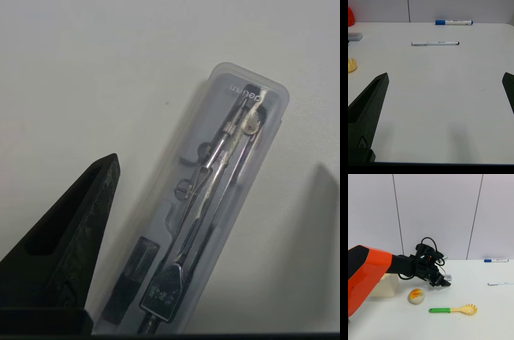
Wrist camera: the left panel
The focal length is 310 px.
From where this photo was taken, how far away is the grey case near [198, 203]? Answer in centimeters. 12.8 cm
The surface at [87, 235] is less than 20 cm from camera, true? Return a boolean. true
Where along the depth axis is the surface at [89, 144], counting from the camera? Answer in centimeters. 15.4 cm
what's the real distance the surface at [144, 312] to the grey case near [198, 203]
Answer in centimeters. 4.7 cm
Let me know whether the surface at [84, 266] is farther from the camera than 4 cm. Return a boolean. true
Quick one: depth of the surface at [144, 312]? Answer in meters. 0.118 m
